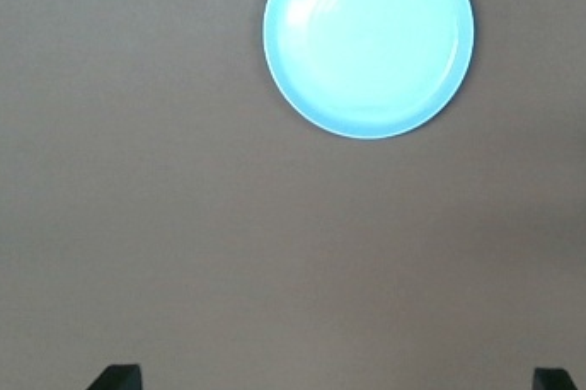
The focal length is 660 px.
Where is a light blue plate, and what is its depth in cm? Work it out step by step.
Pixel: (367, 21)
Opposite edges: (264, 32), (472, 32)
Size in the image = 472 - 264 = 208 px
Actual size: about 18.4 cm
Depth = focal length * actual size / size in the image = 660 * 18.4 / 208 = 58.4 cm
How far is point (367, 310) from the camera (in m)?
0.64
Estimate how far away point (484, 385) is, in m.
0.65
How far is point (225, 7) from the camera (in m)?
0.60
